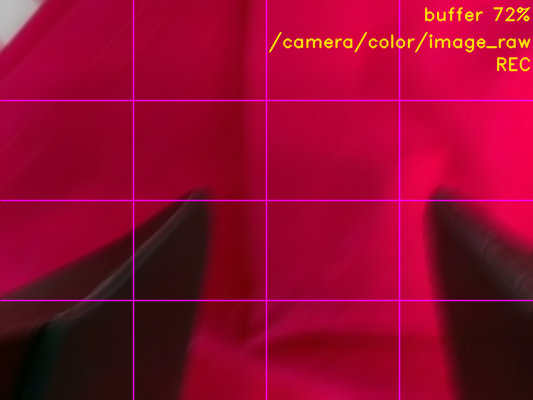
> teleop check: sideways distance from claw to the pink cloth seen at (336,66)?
My estimate is 0.5 cm right.
